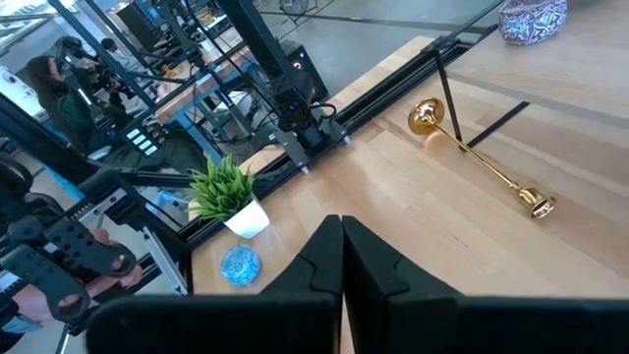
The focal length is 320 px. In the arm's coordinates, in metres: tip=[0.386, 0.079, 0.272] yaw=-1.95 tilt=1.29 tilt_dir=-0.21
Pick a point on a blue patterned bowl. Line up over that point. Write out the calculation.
Blue patterned bowl: at (532, 19)
Where the gripper would land: below the picture
Offset right in the picture: about 0.188 m
Offset up in the picture: about 0.287 m
Picture right, in the arm's axes = (cos(yaw), sin(yaw)) = (cos(-1.95), sin(-1.95)) = (-0.370, -0.929)
Picture up, in the arm's axes = (-sin(yaw), cos(yaw)) = (0.929, -0.370)
Move = offset right * picture right + offset up * picture up = 0.188 * (-0.370, -0.929) + 0.287 * (0.929, -0.370) = (0.197, -0.281) m
Target = tip + move = (0.386, 0.079) + (0.197, -0.281) = (0.583, -0.202) m
Length of the move = sqrt(0.197^2 + (-0.281)^2) = 0.343 m
Lined up before the move (within 0.02 m)? 0.343 >= 0.02, so no
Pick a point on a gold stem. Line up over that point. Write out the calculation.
Gold stem: at (498, 173)
Where the gripper would land: below the picture
Offset right in the picture: about 0.113 m
Offset up in the picture: about 0.260 m
Picture right, in the arm's axes = (cos(yaw), sin(yaw)) = (cos(-1.95), sin(-1.95)) = (-0.370, -0.929)
Picture up, in the arm's axes = (-sin(yaw), cos(yaw)) = (0.929, -0.370)
Move = offset right * picture right + offset up * picture up = 0.113 * (-0.370, -0.929) + 0.260 * (0.929, -0.370) = (0.200, -0.201) m
Target = tip + move = (0.386, 0.079) + (0.200, -0.201) = (0.586, -0.122) m
Length of the move = sqrt(0.200^2 + (-0.201)^2) = 0.284 m
Lined up before the move (within 0.02 m)? 0.284 >= 0.02, so no
